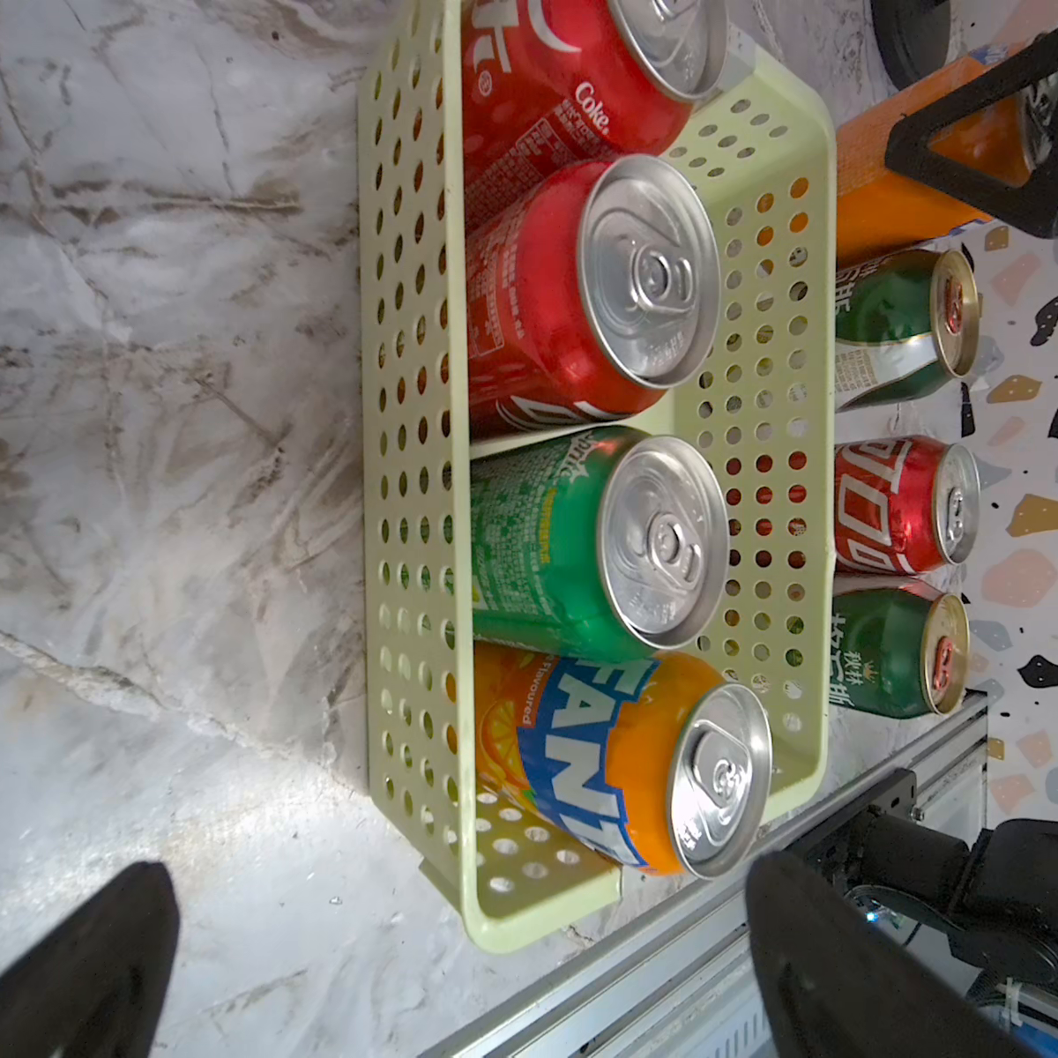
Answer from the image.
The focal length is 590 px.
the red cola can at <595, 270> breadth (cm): 7.1
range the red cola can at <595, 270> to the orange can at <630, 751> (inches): 4.8
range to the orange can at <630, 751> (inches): 6.6
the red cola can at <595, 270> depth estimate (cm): 14.6
